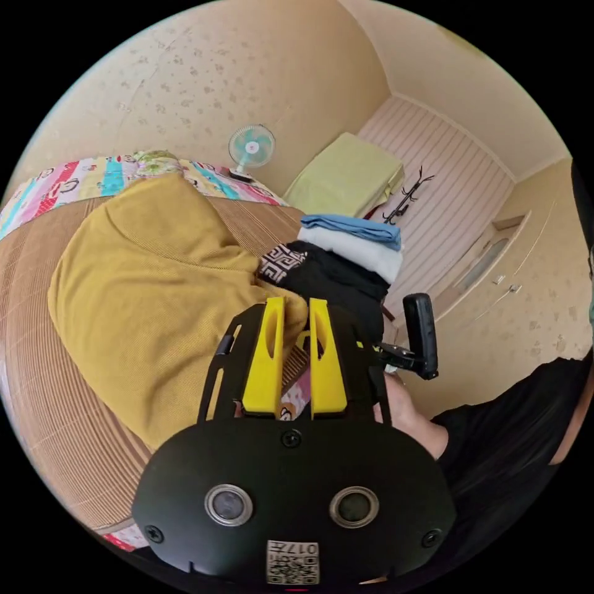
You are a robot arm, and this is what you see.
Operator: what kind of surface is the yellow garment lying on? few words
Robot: a brown woven mat on a bed
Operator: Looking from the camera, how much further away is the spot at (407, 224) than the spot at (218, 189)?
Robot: I'd say 4.0 feet.
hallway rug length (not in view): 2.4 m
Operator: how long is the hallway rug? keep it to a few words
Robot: 2.4 m
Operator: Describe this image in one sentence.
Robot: A handheld gripper with yellow jaws reaches toward a mustard-yellow garment spread out beside a stack of folded clothes, with a fan and a coat rack in the background.
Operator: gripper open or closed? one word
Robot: Open
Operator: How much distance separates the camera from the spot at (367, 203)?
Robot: I'd say 6.0 feet.
